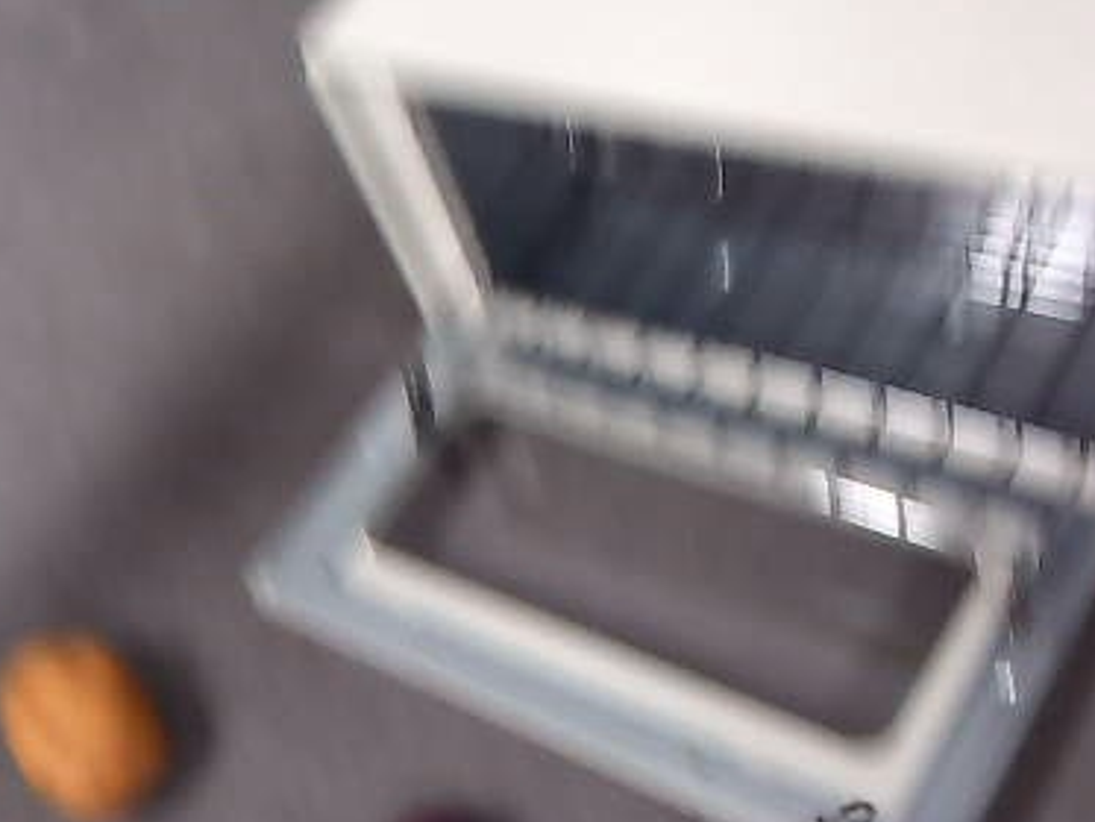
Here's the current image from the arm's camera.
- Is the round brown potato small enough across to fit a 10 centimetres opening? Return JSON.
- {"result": true}
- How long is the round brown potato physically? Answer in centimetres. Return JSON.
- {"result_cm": 8.7}
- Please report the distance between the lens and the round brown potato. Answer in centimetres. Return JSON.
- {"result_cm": 54.3}
